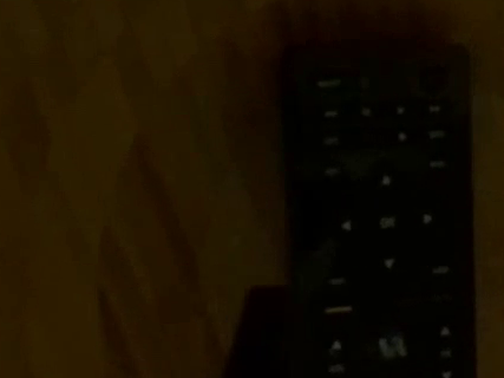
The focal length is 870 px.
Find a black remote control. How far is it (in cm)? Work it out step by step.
Pixel: (378, 95)
Edges: (292, 280), (472, 276)
Size in the image = sqrt((472 - 292)^2 + (280 - 276)^2) = 180 px
True size ≈ 5.6 cm
Depth = focal length * true size / size in the image = 870 * 5.6 / 180 = 27.1 cm
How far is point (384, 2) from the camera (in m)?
0.247
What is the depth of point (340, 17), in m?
0.248
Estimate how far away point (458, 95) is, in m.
0.253
